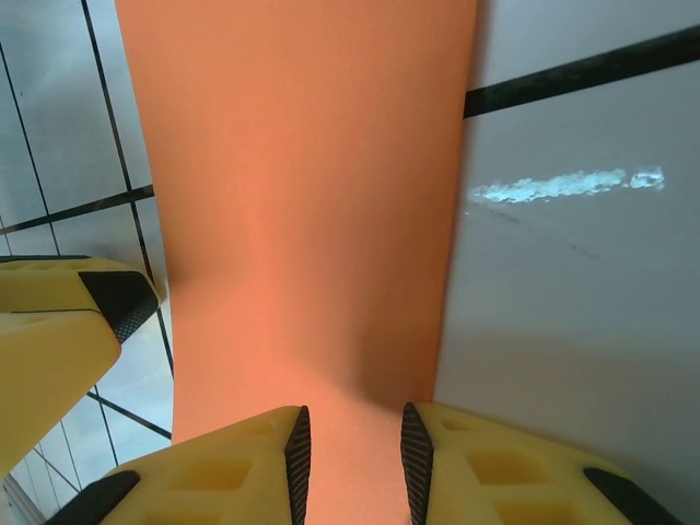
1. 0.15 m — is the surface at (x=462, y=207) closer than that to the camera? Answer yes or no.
Yes
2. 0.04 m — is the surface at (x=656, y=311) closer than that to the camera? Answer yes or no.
No
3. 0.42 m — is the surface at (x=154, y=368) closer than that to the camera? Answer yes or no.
Yes
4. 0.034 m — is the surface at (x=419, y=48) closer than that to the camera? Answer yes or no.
No
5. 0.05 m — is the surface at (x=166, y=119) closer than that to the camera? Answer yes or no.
No
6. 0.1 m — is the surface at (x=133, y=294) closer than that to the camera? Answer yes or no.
No
